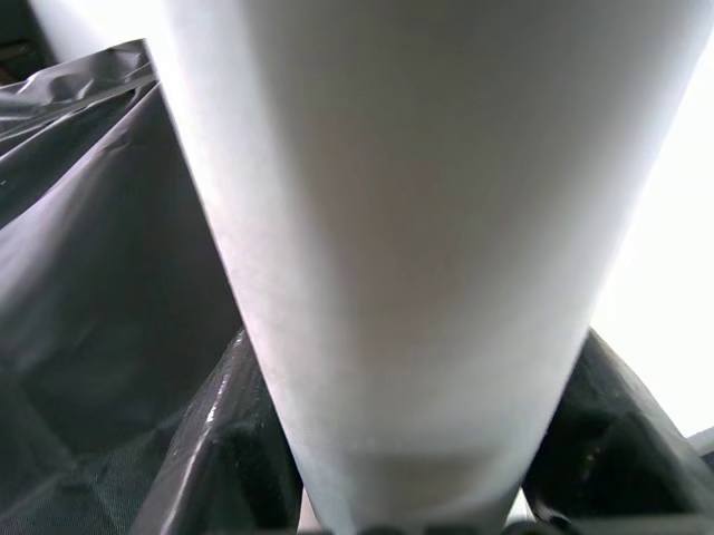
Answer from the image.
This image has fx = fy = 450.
From the camera's viewpoint, the closer of point (290,172) and point (34,159) is point (290,172).
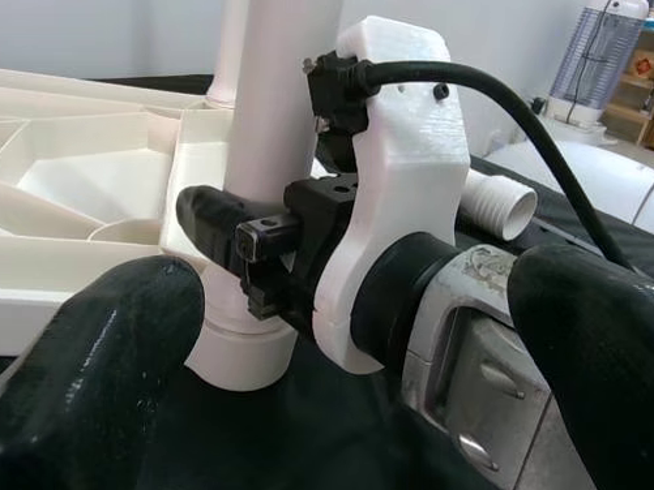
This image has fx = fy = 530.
From the camera's viewpoint, the closer of point (191,137) and point (186,338) is point (186,338).
